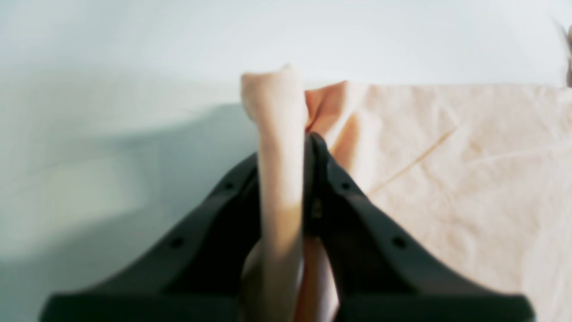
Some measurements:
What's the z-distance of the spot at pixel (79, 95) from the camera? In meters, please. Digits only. 0.12
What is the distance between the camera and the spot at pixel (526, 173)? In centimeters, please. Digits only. 17
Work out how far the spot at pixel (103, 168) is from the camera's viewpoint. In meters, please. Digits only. 0.11
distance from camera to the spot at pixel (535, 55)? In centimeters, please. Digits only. 20
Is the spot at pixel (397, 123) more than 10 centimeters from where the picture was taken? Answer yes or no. yes
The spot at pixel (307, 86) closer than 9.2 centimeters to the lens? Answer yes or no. no
